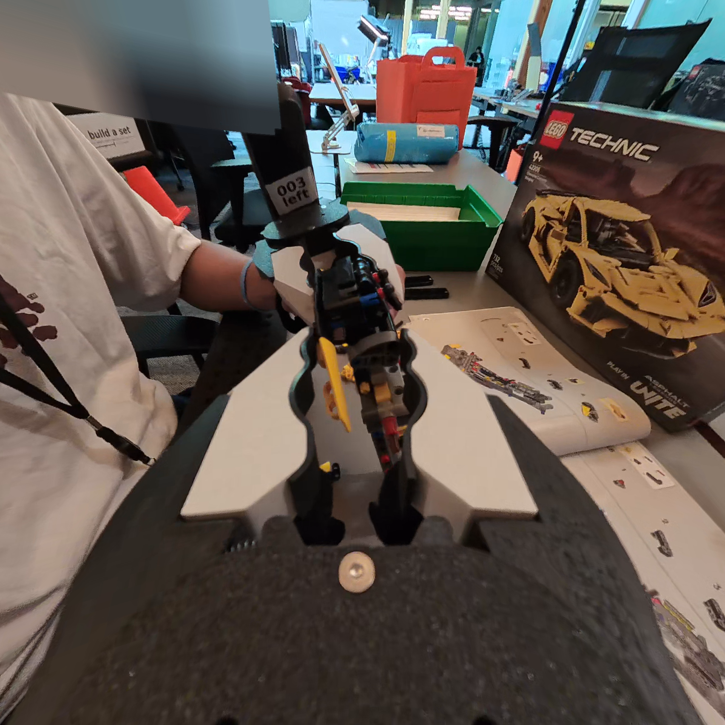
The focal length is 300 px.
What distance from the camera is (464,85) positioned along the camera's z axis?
3.787 feet

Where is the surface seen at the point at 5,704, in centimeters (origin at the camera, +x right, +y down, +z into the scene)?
(-24.9, 23.9, 21.2)

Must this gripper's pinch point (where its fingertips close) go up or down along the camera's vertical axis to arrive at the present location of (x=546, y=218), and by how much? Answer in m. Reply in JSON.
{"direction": "up", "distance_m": 0.202}

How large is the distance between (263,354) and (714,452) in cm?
54.1

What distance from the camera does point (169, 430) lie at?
0.36 m

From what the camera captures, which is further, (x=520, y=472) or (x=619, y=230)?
(x=619, y=230)

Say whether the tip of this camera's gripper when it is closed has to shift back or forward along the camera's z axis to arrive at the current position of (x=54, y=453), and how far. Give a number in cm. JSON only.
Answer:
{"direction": "forward", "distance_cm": 8.8}

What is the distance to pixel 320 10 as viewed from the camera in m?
4.43

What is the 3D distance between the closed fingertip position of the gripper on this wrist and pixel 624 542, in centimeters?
31.7

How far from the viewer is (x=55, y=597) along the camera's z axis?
0.22 m

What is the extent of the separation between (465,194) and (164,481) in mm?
791

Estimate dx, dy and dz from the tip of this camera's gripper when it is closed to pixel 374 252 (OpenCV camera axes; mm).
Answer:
(8, -56, 44)

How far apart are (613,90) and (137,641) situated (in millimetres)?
1785

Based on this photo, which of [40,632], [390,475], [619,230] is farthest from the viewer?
[619,230]

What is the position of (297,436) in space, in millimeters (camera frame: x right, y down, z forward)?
(-17, 19, 79)

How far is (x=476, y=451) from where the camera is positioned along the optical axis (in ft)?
0.25

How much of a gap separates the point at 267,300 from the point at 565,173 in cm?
44.3

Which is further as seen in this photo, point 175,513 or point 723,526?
point 723,526

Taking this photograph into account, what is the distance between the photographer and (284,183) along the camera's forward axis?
242mm

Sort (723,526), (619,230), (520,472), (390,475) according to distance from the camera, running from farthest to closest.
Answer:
(619,230), (723,526), (390,475), (520,472)

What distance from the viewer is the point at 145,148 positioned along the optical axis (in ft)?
2.11

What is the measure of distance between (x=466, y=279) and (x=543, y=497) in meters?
0.58

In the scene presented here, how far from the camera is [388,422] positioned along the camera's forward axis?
142 millimetres

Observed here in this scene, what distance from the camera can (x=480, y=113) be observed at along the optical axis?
3.59 m

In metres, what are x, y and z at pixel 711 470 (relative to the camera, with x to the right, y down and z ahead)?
(0.374, 0.116, 0.326)

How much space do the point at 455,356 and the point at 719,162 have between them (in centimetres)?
30.6

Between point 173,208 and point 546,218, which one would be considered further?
point 173,208
